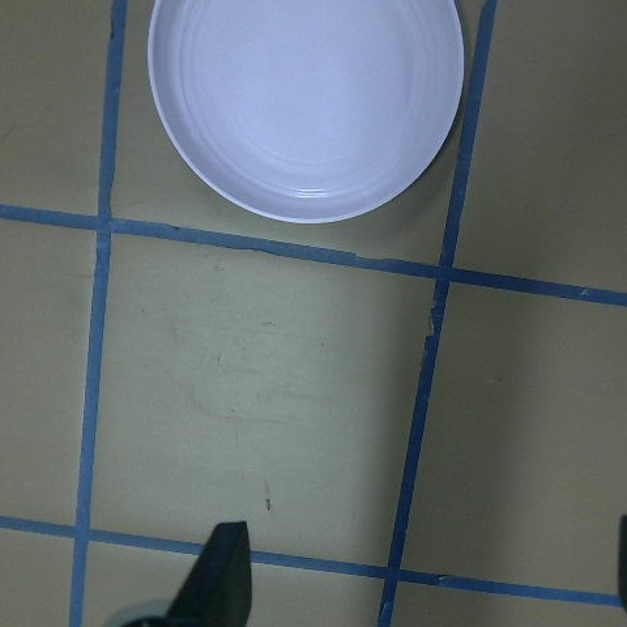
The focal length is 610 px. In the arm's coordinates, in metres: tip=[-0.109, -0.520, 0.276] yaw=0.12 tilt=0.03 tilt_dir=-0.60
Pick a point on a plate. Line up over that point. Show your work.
Plate: at (308, 107)
Going straight down, the gripper lands at: (395, 342)
Gap right in the picture ≈ -0.057 m
Gap up in the picture ≈ 0.165 m
Picture right, in the arm's axes = (cos(yaw), sin(yaw)) = (cos(0.12), sin(0.12)) = (0.993, 0.120)
Picture up, in the arm's axes = (-sin(yaw), cos(yaw)) = (-0.120, 0.993)
Move = gap right × picture right + gap up × picture up = -0.057 × (0.993, 0.120) + 0.165 × (-0.120, 0.993) = (-0.076, 0.157) m
Goal = tip + move = (-0.109, -0.520) + (-0.076, 0.157) = (-0.185, -0.363) m
Length of the move = √((-0.076)² + 0.157²) = 0.174 m
Lined up already (within 0.02 m)? 0.174 ≥ 0.02, so no
